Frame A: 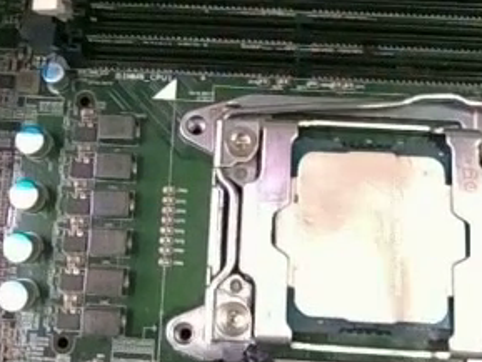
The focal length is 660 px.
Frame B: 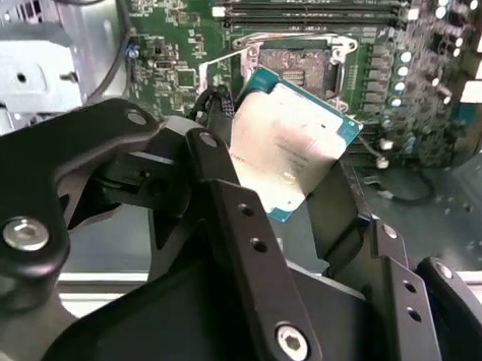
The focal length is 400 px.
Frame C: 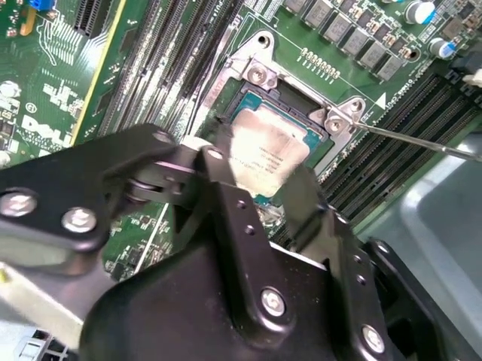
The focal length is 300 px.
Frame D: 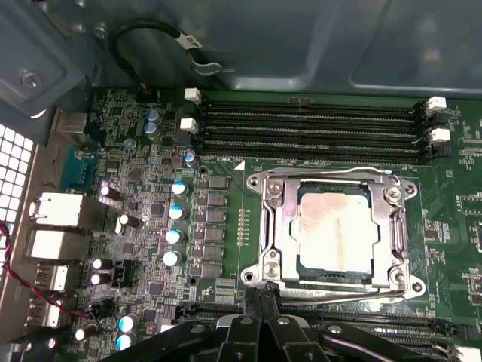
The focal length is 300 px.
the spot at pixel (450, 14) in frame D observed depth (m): 0.136
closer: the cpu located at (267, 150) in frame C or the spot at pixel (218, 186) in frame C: spot at pixel (218, 186) in frame C
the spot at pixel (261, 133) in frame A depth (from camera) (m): 0.183
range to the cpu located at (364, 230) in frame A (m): 0.178
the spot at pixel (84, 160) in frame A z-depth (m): 0.185
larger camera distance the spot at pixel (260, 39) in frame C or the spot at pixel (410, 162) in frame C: spot at pixel (410, 162) in frame C
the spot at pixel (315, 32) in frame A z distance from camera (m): 0.190
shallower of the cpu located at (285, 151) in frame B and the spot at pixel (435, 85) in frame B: cpu located at (285, 151) in frame B
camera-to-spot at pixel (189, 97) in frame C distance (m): 0.146
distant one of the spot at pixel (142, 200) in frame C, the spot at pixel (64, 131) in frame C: spot at pixel (64, 131) in frame C
